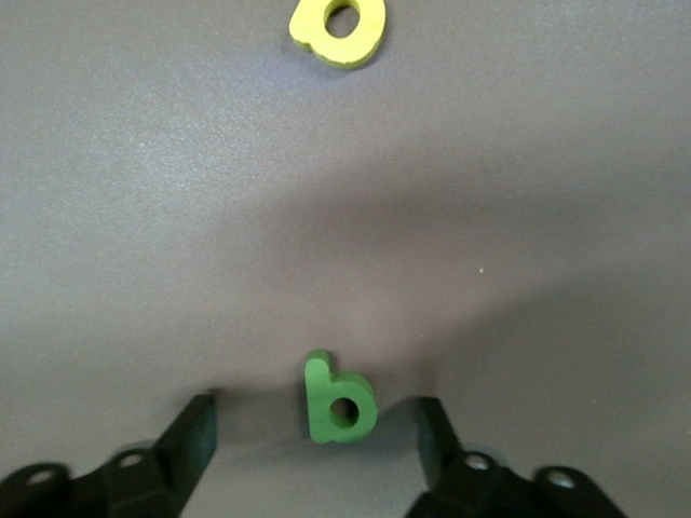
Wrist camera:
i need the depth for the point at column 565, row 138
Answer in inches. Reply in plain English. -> Roughly 5.3 in from the viewpoint.
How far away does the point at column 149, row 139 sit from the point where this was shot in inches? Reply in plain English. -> 5.4 in from the camera.
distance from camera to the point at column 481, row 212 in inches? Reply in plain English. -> It's about 5.5 in away.
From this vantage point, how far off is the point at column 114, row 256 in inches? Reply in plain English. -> Depth: 5.7 in.
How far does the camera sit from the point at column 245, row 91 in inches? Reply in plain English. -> About 5.3 in from the camera.
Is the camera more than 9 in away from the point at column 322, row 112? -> no
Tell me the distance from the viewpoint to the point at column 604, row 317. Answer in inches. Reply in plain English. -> The camera is 5.7 in from the point at column 604, row 317.
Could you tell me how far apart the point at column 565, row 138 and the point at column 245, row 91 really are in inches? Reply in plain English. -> ~4.1 in
